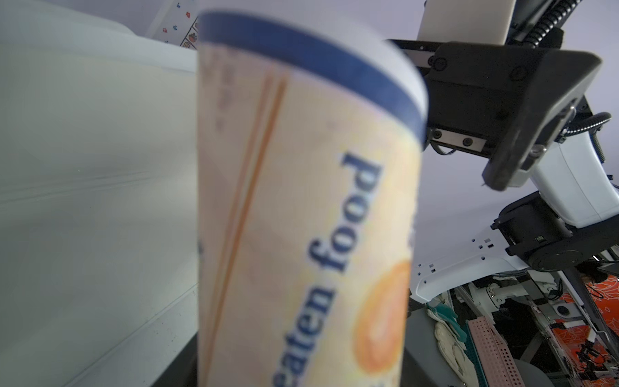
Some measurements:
Q: Can you estimate how far pixel (487, 102) is from pixel (534, 386)?
A. 79.5 centimetres
B. 122.8 centimetres
A: B
Q: I need the actual distance from pixel (76, 283) to pixel (151, 347), not the on-screen one.
A. 10.7 centimetres
B. 5.1 centimetres
A: A
Q: Does pixel (75, 324) lie farther from the camera than pixel (151, 347)?
A. Yes
B. No
A: B
Q: how far is it pixel (75, 324) to pixel (406, 362)
A. 32.8 centimetres
B. 72.1 centimetres
A: A
Q: Which is farther from the spot the photo was taken from, pixel (487, 102) or pixel (389, 345)?
A. pixel (487, 102)
B. pixel (389, 345)
A: A
